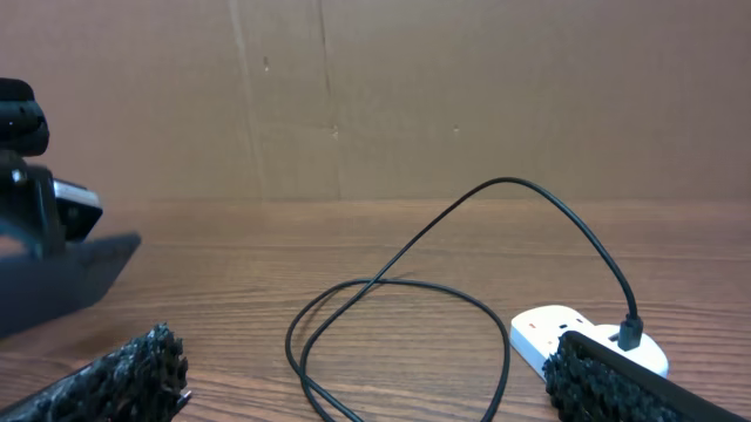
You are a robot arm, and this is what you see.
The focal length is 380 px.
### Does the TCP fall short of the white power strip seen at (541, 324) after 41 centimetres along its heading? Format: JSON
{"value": false}

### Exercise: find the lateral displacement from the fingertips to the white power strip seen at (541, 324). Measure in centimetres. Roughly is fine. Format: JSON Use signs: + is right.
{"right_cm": 14}

